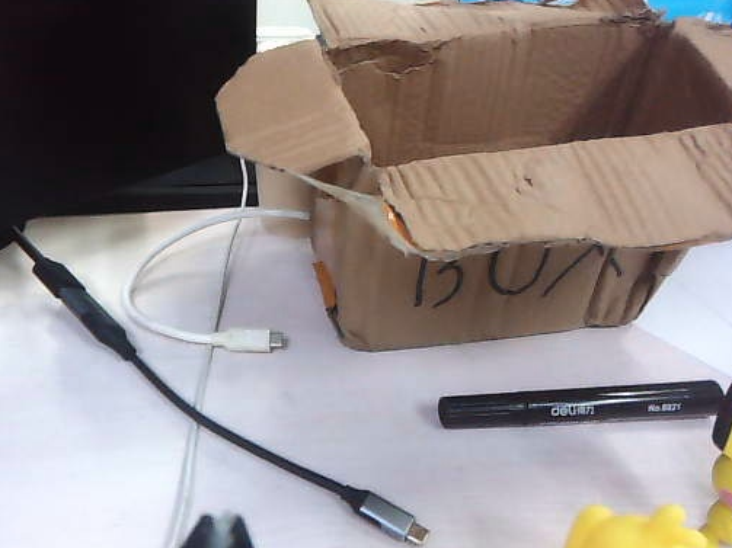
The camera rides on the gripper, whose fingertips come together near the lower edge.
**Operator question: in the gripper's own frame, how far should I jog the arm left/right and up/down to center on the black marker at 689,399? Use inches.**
Aligning the claw with the black marker at 689,399 in the gripper's own frame takes 7.9in right and 5.1in down.

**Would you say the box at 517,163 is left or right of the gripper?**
Relative to the end effector, the box at 517,163 falls on the right.

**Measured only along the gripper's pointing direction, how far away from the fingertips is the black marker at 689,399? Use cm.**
Measured along the approach axis, the fingertips are short of the black marker at 689,399 by 18.8cm.

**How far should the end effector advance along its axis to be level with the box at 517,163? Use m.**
Only counting the approach direction, the box at 517,163 is forward of the fingertip plane by 0.194m.

